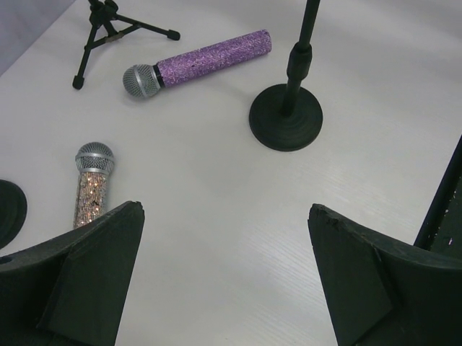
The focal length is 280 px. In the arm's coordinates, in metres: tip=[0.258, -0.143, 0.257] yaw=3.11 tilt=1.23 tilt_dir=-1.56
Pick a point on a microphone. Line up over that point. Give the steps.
Microphone: at (143, 79)
Going straight down, the gripper lands at: (243, 249)
Error right in the picture ≈ -0.143 m
Error up in the picture ≈ 0.240 m
Picture right, in the arm's axes = (cos(yaw), sin(yaw)) = (cos(3.11), sin(3.11)) = (-1.000, 0.032)
Picture up, in the arm's axes = (-sin(yaw), cos(yaw)) = (-0.032, -1.000)
Move = error right × picture right + error up × picture up = -0.143 × (-1.000, 0.032) + 0.240 × (-0.032, -1.000) = (0.135, -0.245) m
Goal = tip + move = (0.258, -0.143) + (0.135, -0.245) = (0.393, -0.388) m
Distance to move = √(0.135² + (-0.245)²) = 0.280 m
Lined up to begin with (within 0.02 m)? 0.280 ≥ 0.02, so no
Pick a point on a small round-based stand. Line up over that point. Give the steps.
Small round-based stand: at (286, 113)
Going straight down, the gripper lands at: (243, 249)
Error right in the picture ≈ 0.064 m
Error up in the picture ≈ 0.187 m
Picture right, in the arm's axes = (cos(yaw), sin(yaw)) = (cos(3.11), sin(3.11)) = (-1.000, 0.032)
Picture up, in the arm's axes = (-sin(yaw), cos(yaw)) = (-0.032, -1.000)
Move = error right × picture right + error up × picture up = 0.064 × (-1.000, 0.032) + 0.187 × (-0.032, -1.000) = (-0.070, -0.185) m
Goal = tip + move = (0.258, -0.143) + (-0.070, -0.185) = (0.188, -0.328) m
Distance to move = √((-0.070)² + (-0.185)²) = 0.198 m
Lined up to begin with (within 0.02 m)? 0.198 ≥ 0.02, so no
